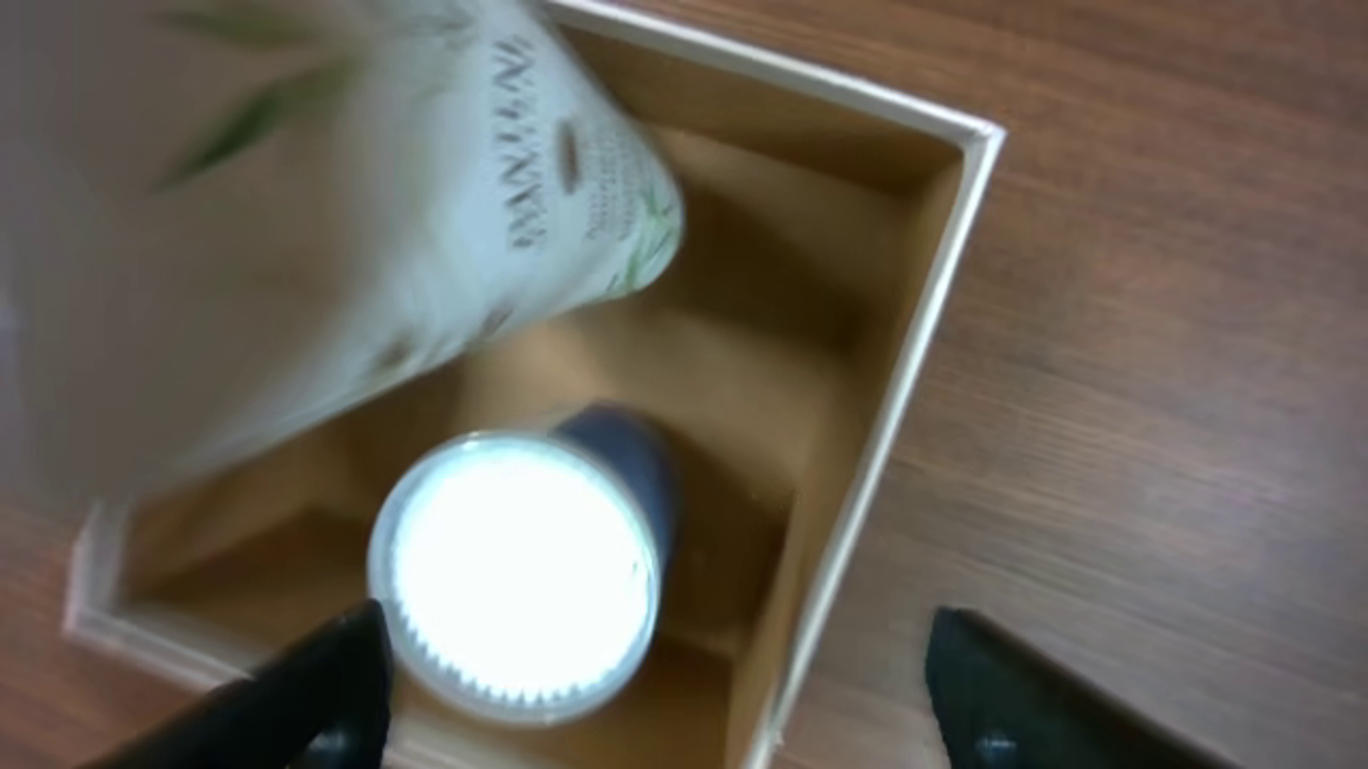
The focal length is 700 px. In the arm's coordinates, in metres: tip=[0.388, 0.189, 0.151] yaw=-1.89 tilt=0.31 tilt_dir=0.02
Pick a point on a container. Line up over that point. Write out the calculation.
Container: at (762, 353)
Going straight down, the gripper lands at: (725, 419)
Gap right in the image ≈ 0.012 m
Gap up in the image ≈ 0.024 m
Image right, in the arm's axes = (cos(yaw), sin(yaw)) = (cos(-1.89), sin(-1.89)) = (-0.314, -0.949)
Image up, in the arm's axes = (-sin(yaw), cos(yaw)) = (0.949, -0.314)
Move = gap right × image right + gap up × image up = 0.012 × (-0.314, -0.949) + 0.024 × (0.949, -0.314) = (0.019, -0.019) m
Target = tip + move = (0.388, 0.189) + (0.019, -0.019) = (0.407, 0.170) m
Length of the move = √(0.019² + (-0.019)²) = 0.027 m
Lined up before moving (within 0.02 m)? 0.027 ≥ 0.02, so no
